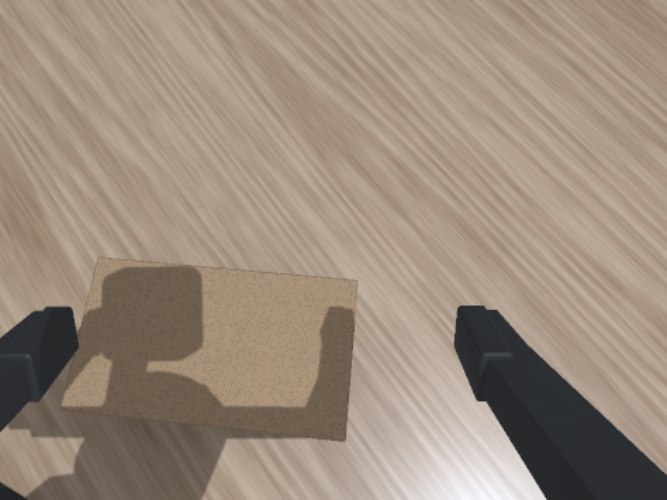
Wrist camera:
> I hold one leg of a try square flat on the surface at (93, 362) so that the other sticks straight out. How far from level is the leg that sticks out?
90°
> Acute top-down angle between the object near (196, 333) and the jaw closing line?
6°
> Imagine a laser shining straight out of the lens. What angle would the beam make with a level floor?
72°
